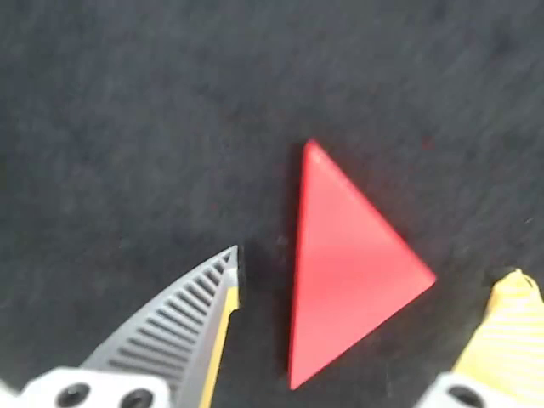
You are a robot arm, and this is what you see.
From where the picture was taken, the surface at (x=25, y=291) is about 14.3 cm away.
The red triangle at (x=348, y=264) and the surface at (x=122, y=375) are 8.1 cm apart.
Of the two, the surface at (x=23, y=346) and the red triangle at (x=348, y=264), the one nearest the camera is the red triangle at (x=348, y=264).
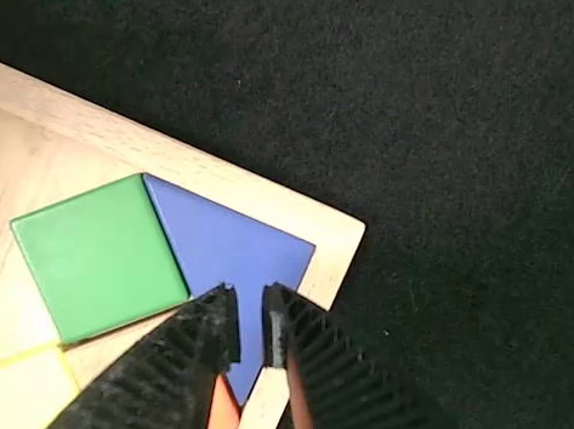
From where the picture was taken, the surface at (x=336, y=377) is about 9.9 cm away.
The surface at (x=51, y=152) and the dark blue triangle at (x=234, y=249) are 5.6 cm apart.
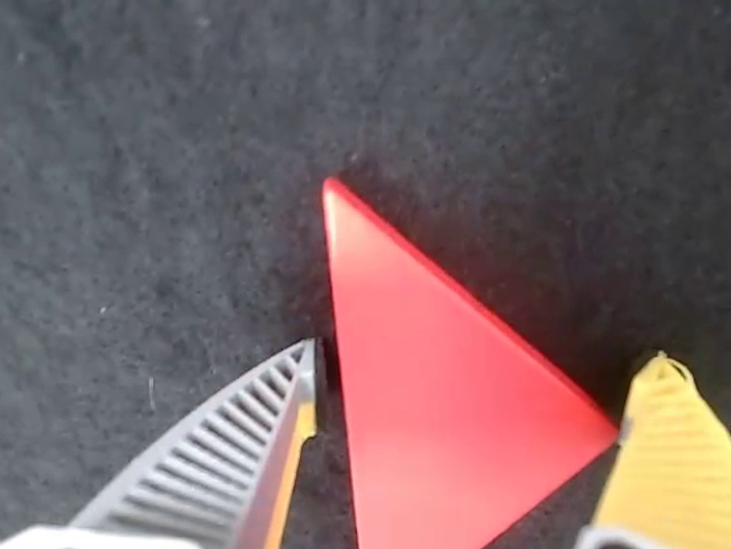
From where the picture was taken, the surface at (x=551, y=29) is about 12.0 cm away.
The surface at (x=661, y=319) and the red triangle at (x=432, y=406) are 5.7 cm apart.
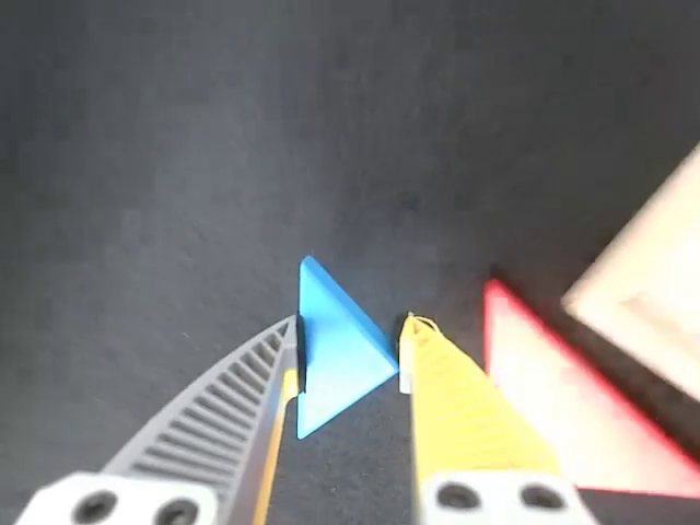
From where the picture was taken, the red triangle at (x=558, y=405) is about 15.4 cm away.
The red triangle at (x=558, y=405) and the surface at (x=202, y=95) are 15.2 cm apart.
